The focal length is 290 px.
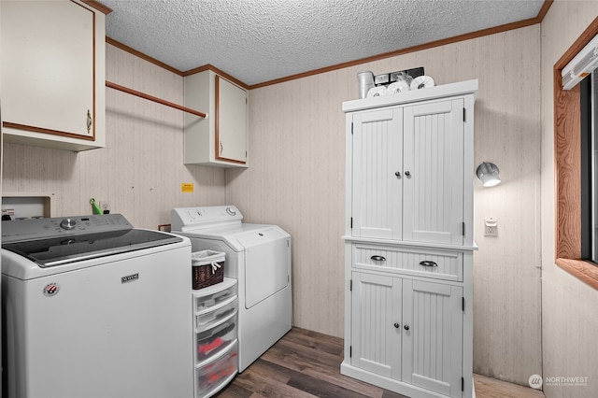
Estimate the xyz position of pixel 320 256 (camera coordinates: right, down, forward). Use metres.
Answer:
(0.21, 0.54, 2.78)

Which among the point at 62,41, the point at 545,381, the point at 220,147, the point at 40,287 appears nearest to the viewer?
the point at 40,287

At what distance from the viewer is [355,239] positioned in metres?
2.09

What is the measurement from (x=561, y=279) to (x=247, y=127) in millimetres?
2788

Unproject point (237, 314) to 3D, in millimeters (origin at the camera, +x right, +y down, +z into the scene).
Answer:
(-448, 846, 2156)

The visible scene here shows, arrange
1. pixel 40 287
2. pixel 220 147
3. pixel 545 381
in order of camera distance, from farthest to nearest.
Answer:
pixel 220 147, pixel 545 381, pixel 40 287

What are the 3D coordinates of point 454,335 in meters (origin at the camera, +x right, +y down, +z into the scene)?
(0.96, 0.84, 1.82)

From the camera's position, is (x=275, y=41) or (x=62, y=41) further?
(x=275, y=41)

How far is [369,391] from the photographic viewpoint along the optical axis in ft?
6.50

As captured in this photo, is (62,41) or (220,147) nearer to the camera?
(62,41)

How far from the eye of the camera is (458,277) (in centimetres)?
181

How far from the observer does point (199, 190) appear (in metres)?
2.90

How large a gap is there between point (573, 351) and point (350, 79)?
2.34m

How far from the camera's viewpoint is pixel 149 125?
2.45 meters

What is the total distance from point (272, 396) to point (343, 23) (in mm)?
2553

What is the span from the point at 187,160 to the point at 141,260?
1419 mm

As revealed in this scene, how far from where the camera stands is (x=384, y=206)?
2.01 meters

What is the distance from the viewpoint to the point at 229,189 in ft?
10.6

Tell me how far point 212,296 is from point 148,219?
0.91m

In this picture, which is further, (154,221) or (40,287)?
(154,221)

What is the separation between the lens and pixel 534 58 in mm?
1997

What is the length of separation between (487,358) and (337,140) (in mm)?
2039

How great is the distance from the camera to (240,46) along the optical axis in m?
2.29
